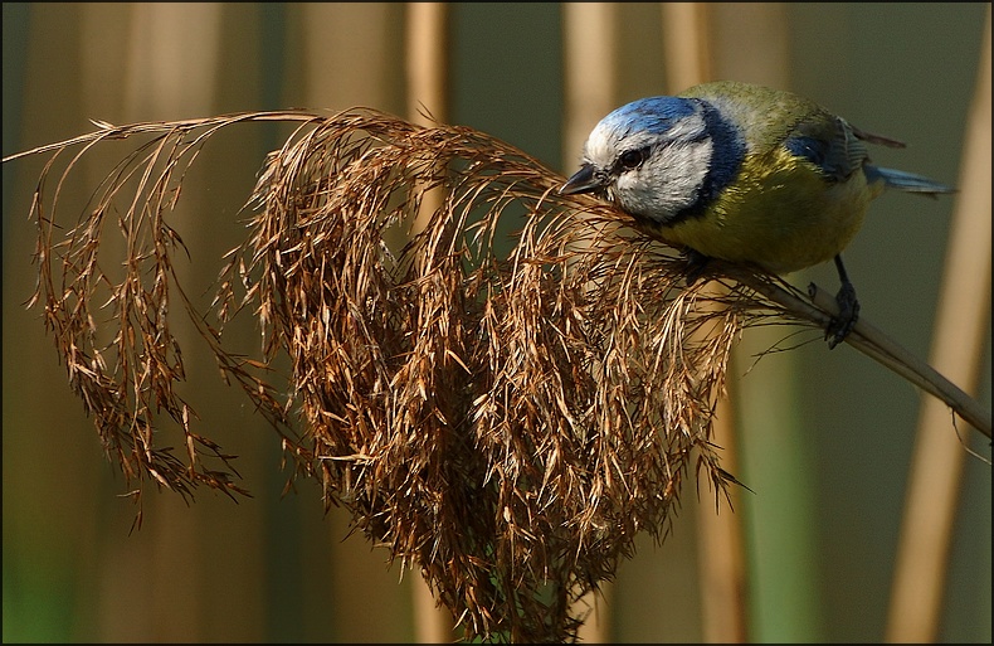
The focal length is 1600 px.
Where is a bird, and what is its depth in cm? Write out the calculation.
Position in the image: (744, 179)
Opposite edges: (585, 145), (951, 190)
Apparent size = sqrt((951 - 585)^2 + (190 - 145)^2) = 369 px
Real size: about 9.3 cm
Distance from the camera = focal length * real size / apparent size = 1600 * 9.3 / 369 = 40.3 cm
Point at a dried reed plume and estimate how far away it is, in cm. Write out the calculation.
Position in the image: (419, 351)
Opposite edges: (42, 231), (955, 404)
Apparent size = sqrt((955 - 42)^2 + (404 - 231)^2) = 929 px
Real size: about 19.0 cm
Distance from the camera = focal length * real size / apparent size = 1600 * 19.0 / 929 = 32.7 cm
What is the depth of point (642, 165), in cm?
38.9
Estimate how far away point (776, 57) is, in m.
0.519
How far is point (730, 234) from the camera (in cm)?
38.8
